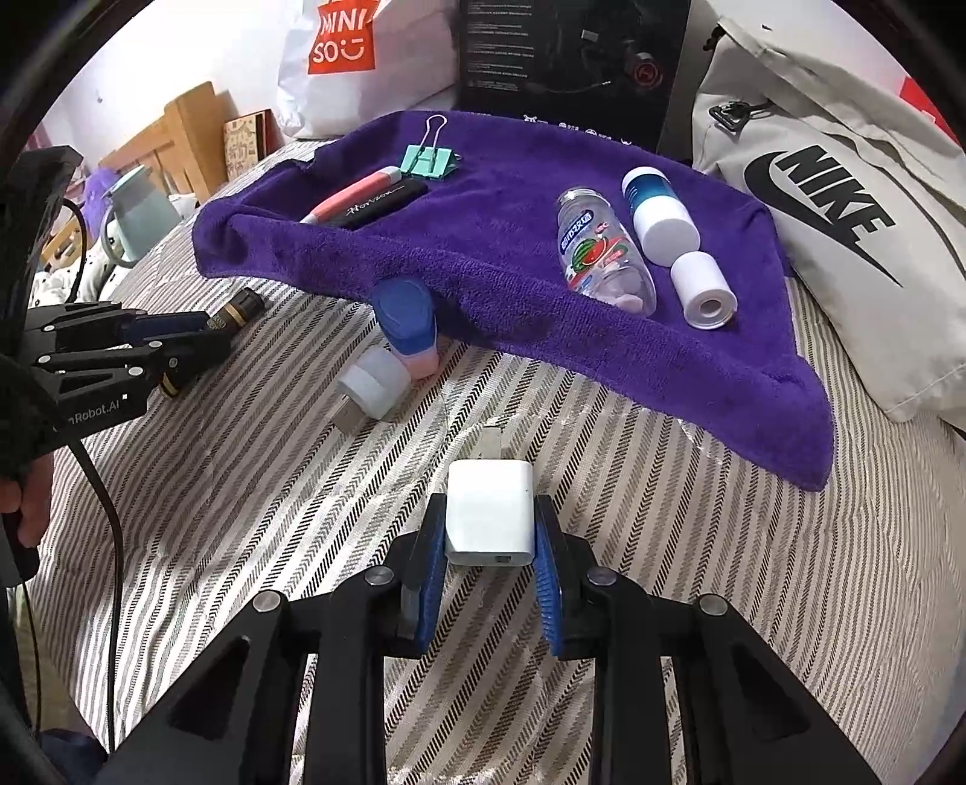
- Does the width of the blue oval cap near (400, 301) fall short of 0.4 inches?
- Nope.
- Toward the blue oval cap near (400, 301), does the white charger near (491, 491) need to move up or down in the image?
- Up.
- Does the white charger near (491, 491) have a width below 0.52 inches?
- Nope.
